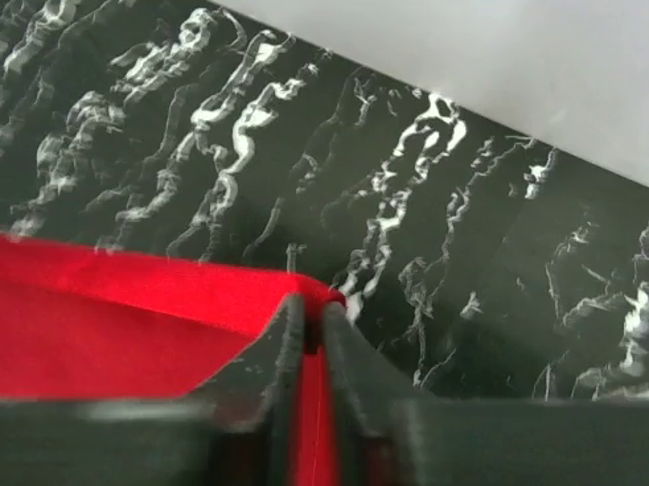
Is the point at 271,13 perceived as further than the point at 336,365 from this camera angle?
Yes

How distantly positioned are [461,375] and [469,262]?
77mm

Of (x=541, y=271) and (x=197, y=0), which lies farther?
(x=197, y=0)

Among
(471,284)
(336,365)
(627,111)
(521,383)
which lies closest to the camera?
(336,365)

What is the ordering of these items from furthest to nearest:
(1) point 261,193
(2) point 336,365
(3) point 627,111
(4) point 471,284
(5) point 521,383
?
(1) point 261,193
(4) point 471,284
(5) point 521,383
(3) point 627,111
(2) point 336,365

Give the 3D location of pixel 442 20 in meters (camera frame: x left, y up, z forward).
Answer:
(-0.072, 0.137, 0.318)

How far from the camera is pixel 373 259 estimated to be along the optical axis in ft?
1.215

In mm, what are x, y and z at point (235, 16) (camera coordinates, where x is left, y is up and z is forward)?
(79, 201, 457)

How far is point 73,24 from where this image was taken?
0.492 metres

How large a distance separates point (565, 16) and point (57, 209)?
0.400m

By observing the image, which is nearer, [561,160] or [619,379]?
[619,379]

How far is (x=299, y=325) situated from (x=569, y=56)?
9.80 inches

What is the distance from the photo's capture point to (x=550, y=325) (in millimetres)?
336

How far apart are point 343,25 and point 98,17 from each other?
25.7 cm

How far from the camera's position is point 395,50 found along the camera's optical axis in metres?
0.376

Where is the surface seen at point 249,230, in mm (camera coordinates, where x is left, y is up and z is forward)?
(58, 10, 395)

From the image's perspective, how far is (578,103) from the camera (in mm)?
317

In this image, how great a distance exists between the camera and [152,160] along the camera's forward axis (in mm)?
430

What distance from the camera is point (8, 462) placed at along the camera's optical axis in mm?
32

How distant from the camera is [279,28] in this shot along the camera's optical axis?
0.443 metres

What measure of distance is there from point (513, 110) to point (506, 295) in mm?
128

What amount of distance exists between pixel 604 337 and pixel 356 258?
16.9cm

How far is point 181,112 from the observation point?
0.438 m
